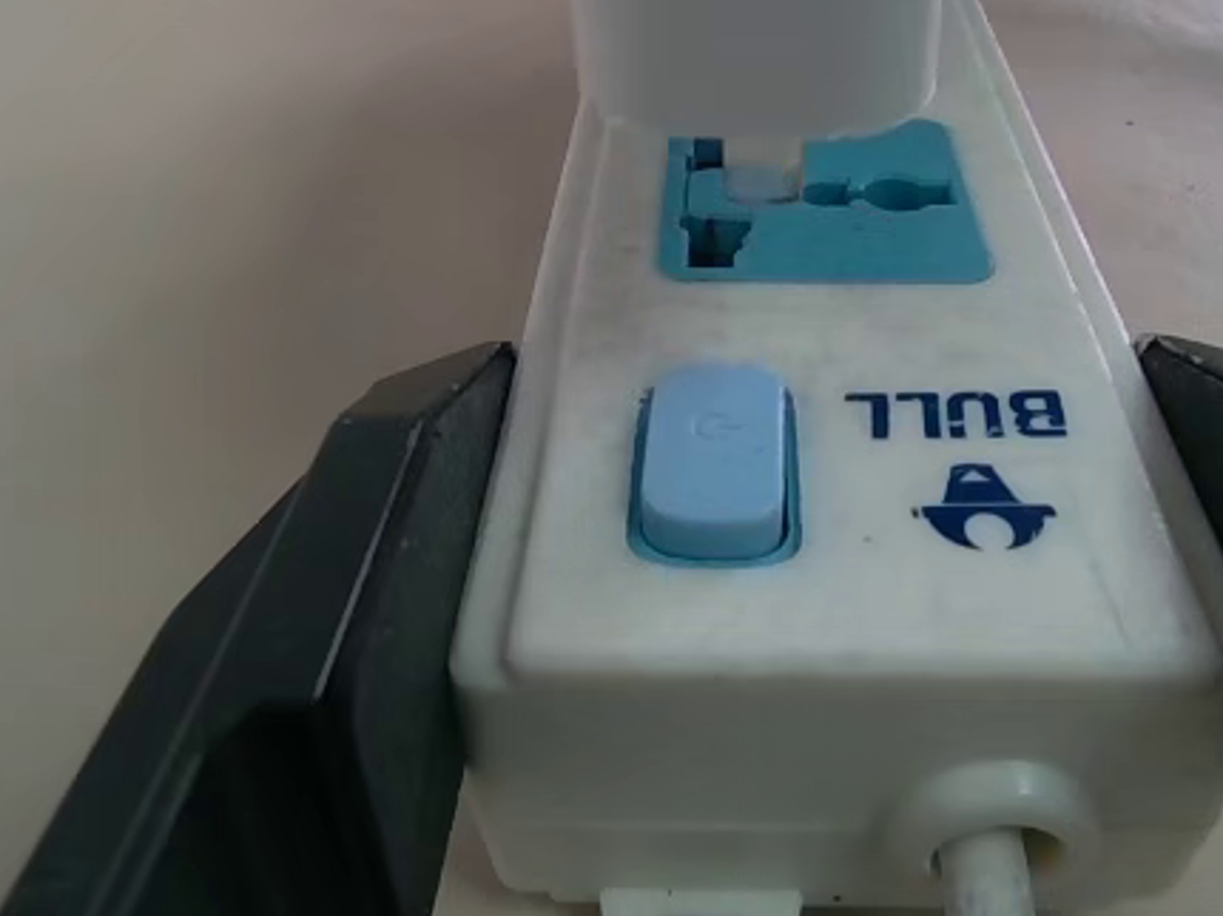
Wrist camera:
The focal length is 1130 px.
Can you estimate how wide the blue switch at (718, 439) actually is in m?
0.012 m.
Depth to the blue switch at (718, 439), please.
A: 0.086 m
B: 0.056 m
A
